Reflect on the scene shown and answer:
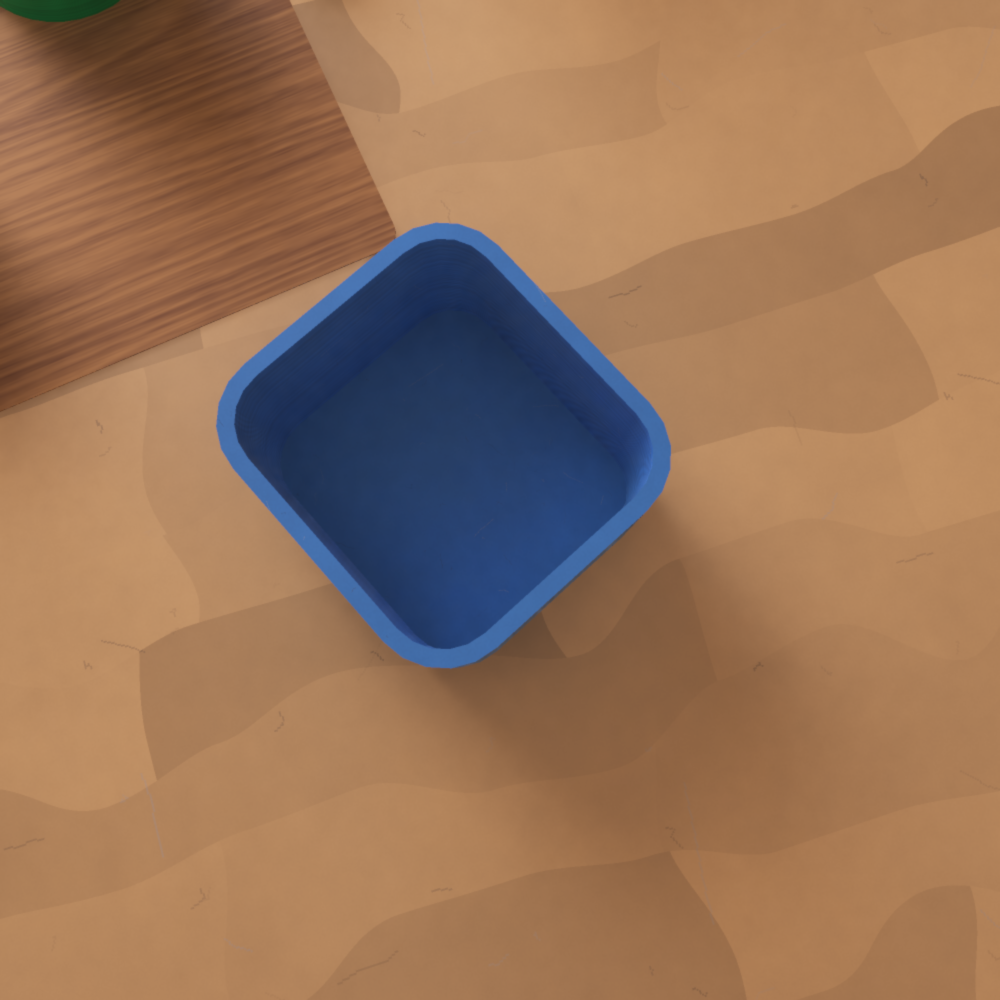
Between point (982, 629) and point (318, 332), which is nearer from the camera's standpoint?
point (318, 332)

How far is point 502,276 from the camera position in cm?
33.9

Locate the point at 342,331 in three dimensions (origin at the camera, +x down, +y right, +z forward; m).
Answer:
(-0.064, -0.060, 0.354)

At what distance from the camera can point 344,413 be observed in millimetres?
400

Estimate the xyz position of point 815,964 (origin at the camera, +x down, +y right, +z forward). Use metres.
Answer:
(0.182, 0.123, 0.364)

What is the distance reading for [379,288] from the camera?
1.141ft

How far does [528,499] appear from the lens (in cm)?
39.3

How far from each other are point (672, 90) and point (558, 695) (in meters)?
0.279

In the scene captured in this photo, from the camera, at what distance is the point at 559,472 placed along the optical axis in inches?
15.57

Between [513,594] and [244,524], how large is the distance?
0.118m

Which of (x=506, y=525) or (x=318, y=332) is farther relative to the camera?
(x=506, y=525)

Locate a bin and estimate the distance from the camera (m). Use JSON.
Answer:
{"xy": [444, 444], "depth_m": 0.398}

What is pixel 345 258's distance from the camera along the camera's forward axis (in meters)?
0.415

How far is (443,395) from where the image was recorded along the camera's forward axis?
0.401 m

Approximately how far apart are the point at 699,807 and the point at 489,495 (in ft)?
0.501

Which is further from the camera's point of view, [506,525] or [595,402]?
[506,525]

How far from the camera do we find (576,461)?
0.396 meters

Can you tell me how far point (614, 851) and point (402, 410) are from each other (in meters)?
0.201
